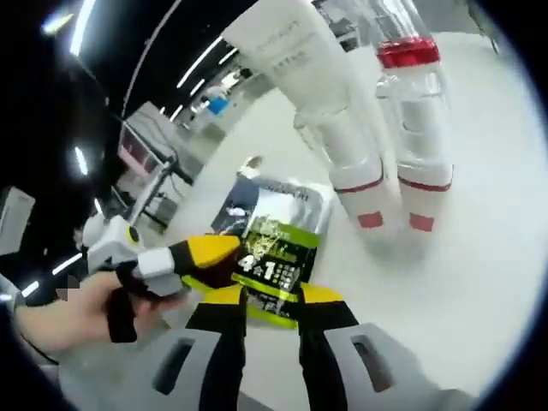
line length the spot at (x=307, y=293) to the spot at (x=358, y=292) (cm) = 5.9
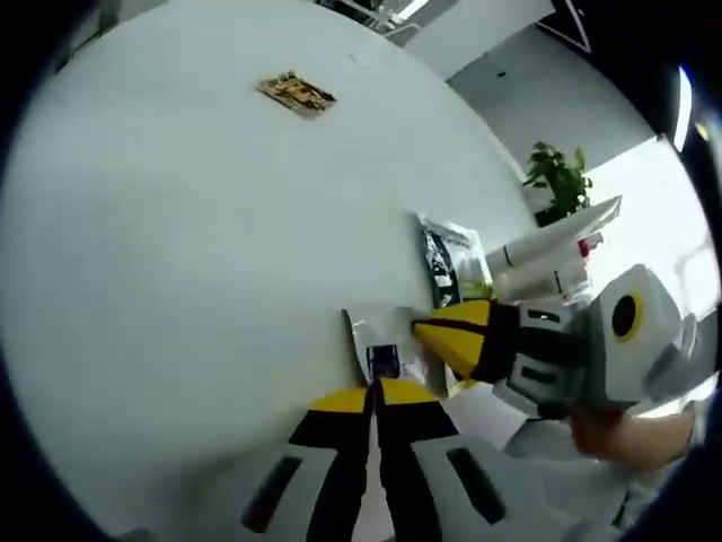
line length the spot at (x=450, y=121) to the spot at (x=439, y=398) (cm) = 54.5
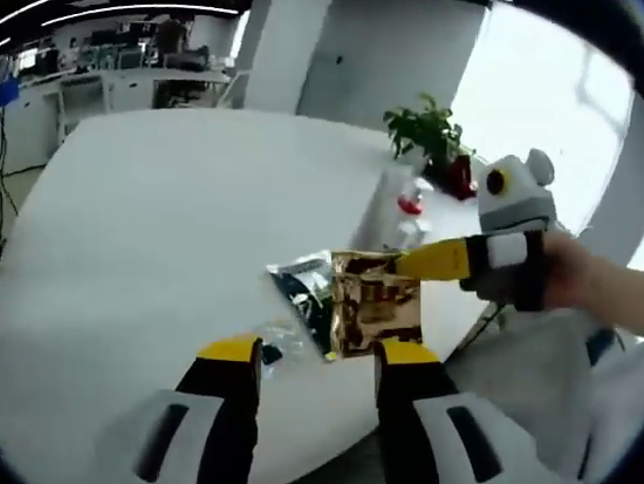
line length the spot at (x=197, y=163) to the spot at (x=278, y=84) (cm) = 256.9
